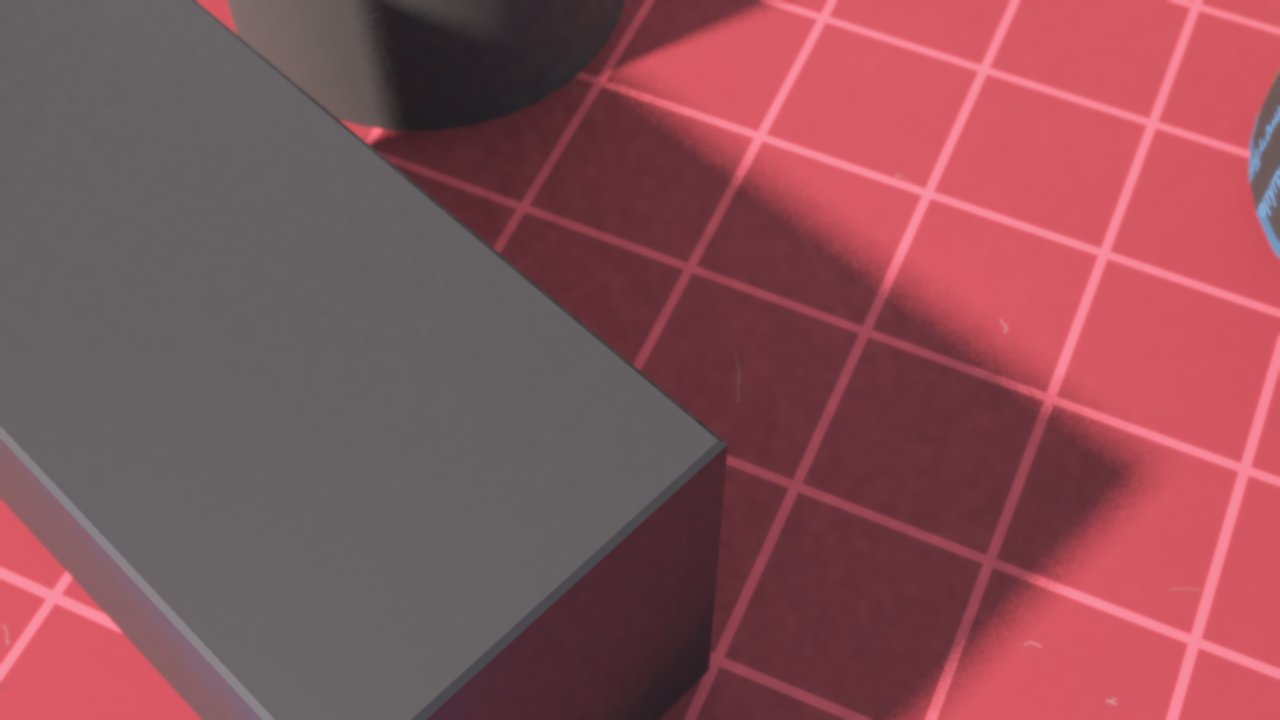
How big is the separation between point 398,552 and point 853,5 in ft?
0.574

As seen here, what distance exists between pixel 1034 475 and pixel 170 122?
139mm

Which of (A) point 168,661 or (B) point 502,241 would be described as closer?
(A) point 168,661

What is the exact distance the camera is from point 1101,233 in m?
0.284

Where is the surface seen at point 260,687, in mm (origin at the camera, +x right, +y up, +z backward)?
(-39, -33, -169)

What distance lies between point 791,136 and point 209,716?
0.469 feet

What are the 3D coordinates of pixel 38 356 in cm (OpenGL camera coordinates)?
(-6.9, 0.0, -19.0)

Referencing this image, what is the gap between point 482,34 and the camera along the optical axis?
0.280 m

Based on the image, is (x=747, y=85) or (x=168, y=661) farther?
(x=747, y=85)

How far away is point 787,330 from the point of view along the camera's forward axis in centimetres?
27.4

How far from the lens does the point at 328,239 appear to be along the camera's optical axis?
0.199m

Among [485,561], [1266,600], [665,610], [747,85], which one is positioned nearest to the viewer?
[485,561]

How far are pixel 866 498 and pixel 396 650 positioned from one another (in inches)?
4.15

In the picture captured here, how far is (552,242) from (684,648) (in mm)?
87

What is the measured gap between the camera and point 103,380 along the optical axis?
188mm

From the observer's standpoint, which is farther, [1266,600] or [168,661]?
[1266,600]

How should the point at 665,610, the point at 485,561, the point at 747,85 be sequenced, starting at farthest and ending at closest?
the point at 747,85 → the point at 665,610 → the point at 485,561

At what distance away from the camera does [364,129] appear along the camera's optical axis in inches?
11.70

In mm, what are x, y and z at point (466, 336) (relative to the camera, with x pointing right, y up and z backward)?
(-20, 3, -191)

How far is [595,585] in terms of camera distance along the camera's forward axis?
0.593 feet

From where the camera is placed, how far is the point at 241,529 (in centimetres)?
17.8

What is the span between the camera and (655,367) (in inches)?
10.63

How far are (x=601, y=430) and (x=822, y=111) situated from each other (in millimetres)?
131
